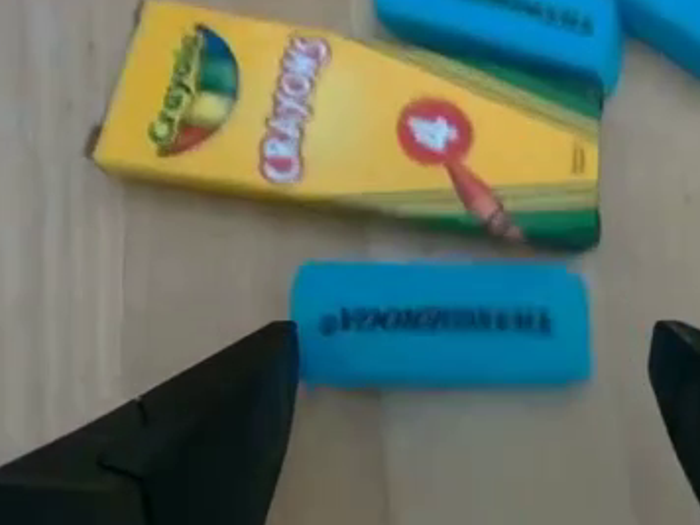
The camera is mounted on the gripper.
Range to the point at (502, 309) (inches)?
approx. 4.6 in

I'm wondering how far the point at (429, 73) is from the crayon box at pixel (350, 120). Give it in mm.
approx. 20 mm

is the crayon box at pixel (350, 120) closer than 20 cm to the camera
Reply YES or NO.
YES

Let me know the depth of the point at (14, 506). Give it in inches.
approx. 1.8 in

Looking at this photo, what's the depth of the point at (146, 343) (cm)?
approx. 12.4 cm

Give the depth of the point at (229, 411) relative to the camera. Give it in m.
approx. 0.079 m

